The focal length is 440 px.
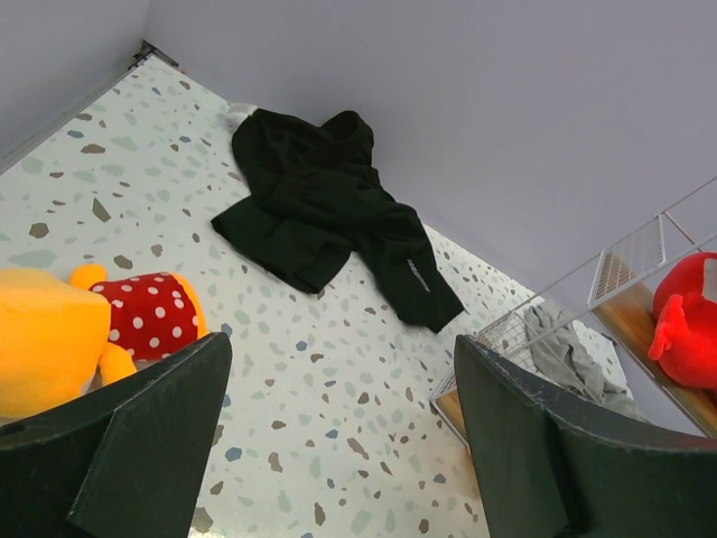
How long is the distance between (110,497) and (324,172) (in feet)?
1.922

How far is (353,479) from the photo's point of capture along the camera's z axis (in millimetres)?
443

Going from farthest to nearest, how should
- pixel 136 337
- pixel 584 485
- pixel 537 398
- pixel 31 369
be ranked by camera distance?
pixel 136 337
pixel 31 369
pixel 537 398
pixel 584 485

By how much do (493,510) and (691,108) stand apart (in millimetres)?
789

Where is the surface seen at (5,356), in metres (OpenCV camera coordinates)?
(-0.222, 0.052, 0.266)

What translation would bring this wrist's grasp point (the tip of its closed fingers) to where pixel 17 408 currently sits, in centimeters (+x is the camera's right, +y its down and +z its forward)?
(-21.9, 6.4, 13.3)

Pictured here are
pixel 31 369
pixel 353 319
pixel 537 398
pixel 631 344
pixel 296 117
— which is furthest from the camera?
pixel 296 117

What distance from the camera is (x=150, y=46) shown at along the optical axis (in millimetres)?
680

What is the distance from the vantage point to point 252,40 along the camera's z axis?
0.656 metres

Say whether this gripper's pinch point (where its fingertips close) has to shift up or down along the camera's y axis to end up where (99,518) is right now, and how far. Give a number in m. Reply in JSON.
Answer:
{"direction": "down", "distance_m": 0.018}

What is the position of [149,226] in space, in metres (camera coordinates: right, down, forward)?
(-0.237, -0.050, 0.477)

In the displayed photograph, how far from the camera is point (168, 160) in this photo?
0.550 m

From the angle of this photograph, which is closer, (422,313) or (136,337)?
(136,337)

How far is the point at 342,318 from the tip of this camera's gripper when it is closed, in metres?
0.420

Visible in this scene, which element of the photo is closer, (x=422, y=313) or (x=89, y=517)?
(x=89, y=517)

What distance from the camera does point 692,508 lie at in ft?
0.157

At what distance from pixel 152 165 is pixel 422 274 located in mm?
406

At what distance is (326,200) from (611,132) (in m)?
0.478

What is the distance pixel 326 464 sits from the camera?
437mm

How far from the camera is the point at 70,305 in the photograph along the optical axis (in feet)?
0.990

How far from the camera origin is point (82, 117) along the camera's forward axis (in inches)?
20.09

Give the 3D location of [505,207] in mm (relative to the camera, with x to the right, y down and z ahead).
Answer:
(261, -120, 813)

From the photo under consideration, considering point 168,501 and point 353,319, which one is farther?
point 353,319

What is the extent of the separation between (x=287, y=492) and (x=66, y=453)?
376mm

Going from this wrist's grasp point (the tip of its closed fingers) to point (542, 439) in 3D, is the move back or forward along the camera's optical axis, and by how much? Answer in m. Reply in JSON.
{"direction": "back", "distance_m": 0.070}

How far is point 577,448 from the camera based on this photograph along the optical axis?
0.066 metres

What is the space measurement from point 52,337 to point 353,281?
0.385 meters
